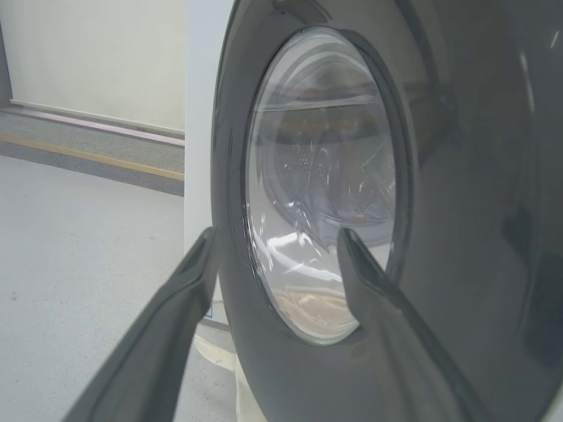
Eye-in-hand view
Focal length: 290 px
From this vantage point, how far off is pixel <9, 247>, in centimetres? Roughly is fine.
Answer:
87
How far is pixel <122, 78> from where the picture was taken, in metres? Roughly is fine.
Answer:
1.37
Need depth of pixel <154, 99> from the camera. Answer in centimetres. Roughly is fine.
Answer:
138
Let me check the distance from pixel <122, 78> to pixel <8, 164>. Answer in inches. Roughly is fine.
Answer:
27
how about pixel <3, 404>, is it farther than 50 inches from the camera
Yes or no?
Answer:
No
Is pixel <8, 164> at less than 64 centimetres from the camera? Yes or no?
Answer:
No
